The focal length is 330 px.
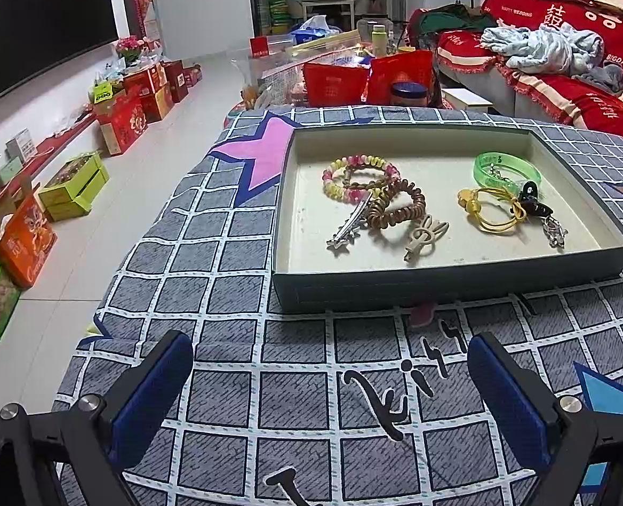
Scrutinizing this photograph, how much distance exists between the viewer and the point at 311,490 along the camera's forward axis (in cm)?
13.1

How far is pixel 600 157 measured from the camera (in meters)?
0.34

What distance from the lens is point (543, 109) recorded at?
1.04m

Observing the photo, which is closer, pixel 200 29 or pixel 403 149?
pixel 403 149

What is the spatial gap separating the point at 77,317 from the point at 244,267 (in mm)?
1040

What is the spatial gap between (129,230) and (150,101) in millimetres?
1407

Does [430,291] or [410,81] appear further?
[410,81]

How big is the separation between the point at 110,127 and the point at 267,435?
7.110 ft

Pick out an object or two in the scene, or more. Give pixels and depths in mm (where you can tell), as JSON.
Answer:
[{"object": "brown coiled hair tie", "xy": [398, 202]}, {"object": "large dark television", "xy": [16, 18]}, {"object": "beige clip", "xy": [424, 237], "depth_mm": 242}, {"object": "silver hair clip", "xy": [347, 229], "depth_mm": 253}, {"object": "table", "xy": [219, 407], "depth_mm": 167}]

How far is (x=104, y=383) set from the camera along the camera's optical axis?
177 millimetres

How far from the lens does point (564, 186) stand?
26.7 centimetres

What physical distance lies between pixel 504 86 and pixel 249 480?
6.002 feet

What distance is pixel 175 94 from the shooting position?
2426mm

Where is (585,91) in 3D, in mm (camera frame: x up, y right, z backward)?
(640, 1097, -859)

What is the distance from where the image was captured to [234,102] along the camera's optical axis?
2.29 meters

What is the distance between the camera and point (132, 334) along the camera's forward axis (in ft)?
0.68

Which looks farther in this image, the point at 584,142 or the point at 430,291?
the point at 584,142

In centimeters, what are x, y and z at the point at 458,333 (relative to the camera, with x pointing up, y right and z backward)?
(-5.1, 9.1, -18.6)
